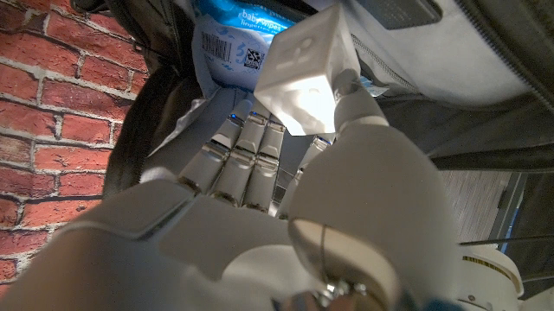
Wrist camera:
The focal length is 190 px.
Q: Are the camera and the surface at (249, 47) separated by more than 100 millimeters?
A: yep
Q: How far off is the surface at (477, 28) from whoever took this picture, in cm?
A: The surface at (477, 28) sits about 7.8 centimeters away.
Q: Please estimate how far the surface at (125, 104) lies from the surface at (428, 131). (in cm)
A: Looks like 67.1 centimeters.
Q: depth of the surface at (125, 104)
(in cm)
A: 52.2 centimeters, roughly.
